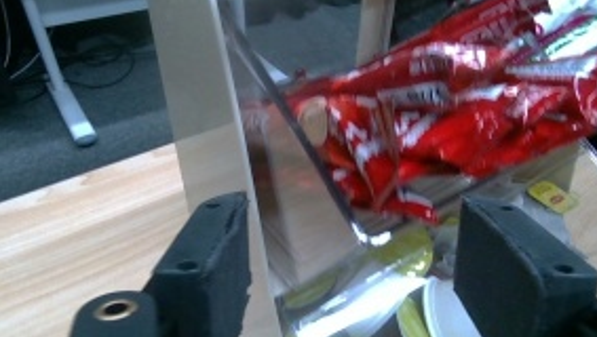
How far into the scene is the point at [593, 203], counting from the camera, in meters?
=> I'd estimate 0.322 meters.
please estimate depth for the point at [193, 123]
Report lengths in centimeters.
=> Maybe 20.4 centimeters.
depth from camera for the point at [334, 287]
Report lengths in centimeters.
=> Roughly 23.8 centimeters from the viewpoint.
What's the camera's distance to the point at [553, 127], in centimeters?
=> Close to 15.8 centimeters.
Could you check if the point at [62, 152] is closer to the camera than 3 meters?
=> Yes.
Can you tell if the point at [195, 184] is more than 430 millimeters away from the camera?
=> No.
